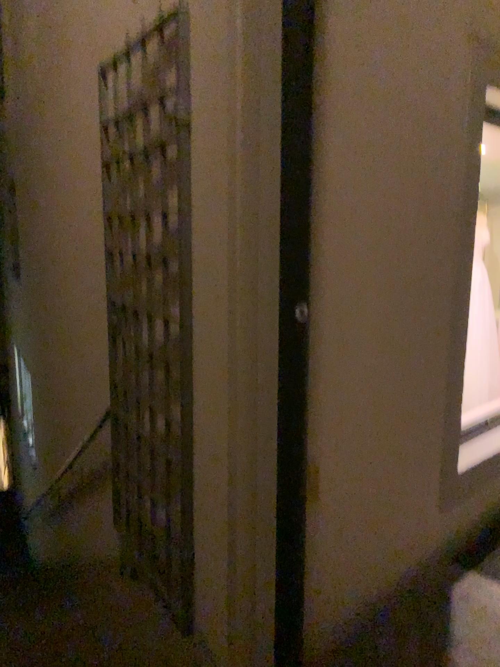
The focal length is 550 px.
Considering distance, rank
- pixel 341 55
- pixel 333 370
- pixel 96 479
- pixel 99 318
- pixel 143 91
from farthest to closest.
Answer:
1. pixel 99 318
2. pixel 96 479
3. pixel 143 91
4. pixel 333 370
5. pixel 341 55

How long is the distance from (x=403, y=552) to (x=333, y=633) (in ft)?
1.76

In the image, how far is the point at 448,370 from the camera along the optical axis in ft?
8.09

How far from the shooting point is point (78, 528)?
3898 mm

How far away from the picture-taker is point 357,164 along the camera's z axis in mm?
1778

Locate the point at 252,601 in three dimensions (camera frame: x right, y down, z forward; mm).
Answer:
(11, 860, 1724)

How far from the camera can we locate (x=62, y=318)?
4.46m

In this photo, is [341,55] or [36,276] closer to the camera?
[341,55]

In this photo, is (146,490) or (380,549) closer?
(380,549)

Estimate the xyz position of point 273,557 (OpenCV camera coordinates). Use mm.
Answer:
(73, 688, 1644)

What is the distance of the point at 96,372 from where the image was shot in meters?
4.15

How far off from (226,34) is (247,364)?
0.89 meters

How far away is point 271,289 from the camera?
1.49m

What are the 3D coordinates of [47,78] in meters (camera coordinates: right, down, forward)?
(-1.51, -1.86, 4.14)

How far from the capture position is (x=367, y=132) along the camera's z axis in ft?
5.88

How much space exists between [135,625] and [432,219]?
1882 mm

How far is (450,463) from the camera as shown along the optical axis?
2.59 metres

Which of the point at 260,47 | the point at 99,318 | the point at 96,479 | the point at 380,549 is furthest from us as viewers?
the point at 99,318

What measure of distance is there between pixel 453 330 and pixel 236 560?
1.37 meters

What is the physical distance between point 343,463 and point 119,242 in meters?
1.40

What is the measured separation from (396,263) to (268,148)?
31.7 inches

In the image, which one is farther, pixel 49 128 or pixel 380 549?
pixel 49 128

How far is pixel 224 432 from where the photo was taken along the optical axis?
1689 mm
